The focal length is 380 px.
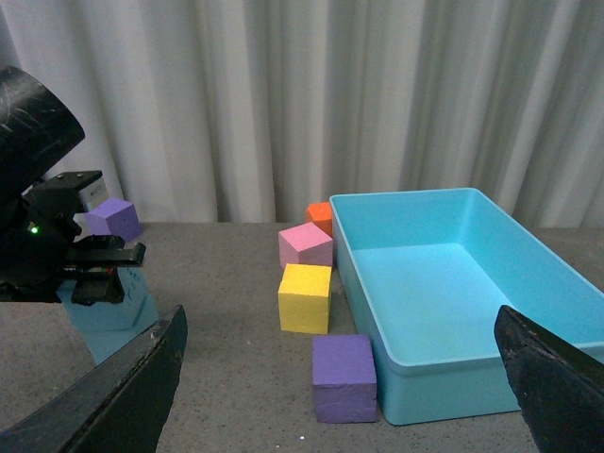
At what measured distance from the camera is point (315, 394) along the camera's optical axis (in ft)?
1.119

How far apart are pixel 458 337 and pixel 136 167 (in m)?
0.590

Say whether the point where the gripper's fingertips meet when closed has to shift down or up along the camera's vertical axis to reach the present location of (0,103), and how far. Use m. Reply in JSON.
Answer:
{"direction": "up", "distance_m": 0.095}

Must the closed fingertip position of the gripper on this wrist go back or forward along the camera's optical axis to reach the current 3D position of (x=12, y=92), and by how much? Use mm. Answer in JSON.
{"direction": "forward", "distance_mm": 113}

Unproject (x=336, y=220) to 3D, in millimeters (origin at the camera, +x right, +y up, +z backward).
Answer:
(47, 15, -522)

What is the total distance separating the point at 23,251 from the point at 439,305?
1.503 ft

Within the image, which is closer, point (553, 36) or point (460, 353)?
point (460, 353)

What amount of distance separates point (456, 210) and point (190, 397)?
475 mm

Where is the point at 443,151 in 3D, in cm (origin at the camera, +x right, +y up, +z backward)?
(25.7, 14.6, -68.4)

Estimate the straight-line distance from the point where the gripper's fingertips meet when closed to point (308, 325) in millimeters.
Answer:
369

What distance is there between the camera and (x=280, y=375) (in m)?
0.412

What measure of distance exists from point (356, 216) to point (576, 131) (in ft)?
1.329

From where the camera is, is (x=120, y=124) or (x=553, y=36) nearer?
(x=553, y=36)

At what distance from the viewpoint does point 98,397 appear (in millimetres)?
66

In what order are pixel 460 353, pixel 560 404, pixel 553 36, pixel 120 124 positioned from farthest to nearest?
pixel 120 124
pixel 553 36
pixel 460 353
pixel 560 404

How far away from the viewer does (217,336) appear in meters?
0.461

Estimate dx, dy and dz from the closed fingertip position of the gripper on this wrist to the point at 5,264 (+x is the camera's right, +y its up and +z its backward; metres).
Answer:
(-0.209, 0.000, -0.151)

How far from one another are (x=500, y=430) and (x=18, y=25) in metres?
0.780

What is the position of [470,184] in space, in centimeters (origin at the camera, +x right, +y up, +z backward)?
(30.7, 8.5, -68.5)

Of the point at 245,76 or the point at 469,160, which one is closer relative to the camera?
the point at 245,76

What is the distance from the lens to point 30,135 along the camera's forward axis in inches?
8.49

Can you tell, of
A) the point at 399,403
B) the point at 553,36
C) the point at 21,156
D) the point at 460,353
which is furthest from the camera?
the point at 553,36

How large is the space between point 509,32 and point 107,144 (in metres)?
0.675

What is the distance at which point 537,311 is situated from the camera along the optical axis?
1.499 ft

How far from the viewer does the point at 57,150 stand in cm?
22.6

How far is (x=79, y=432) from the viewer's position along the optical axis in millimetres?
59

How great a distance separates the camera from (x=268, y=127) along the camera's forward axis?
64.1 cm
